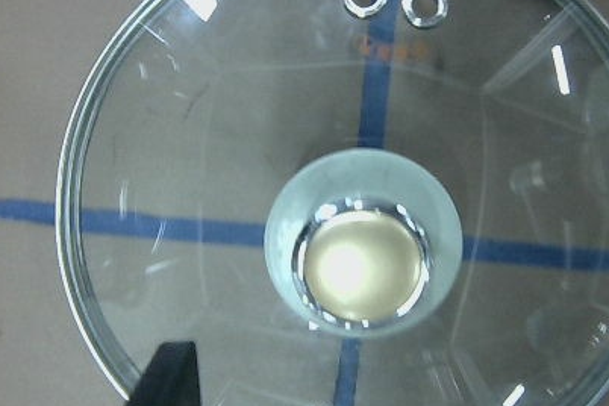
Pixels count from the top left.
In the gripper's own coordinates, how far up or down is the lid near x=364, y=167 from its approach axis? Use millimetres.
You'd move 29 millimetres up.
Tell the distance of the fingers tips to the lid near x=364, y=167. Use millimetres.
I estimate 94 millimetres.
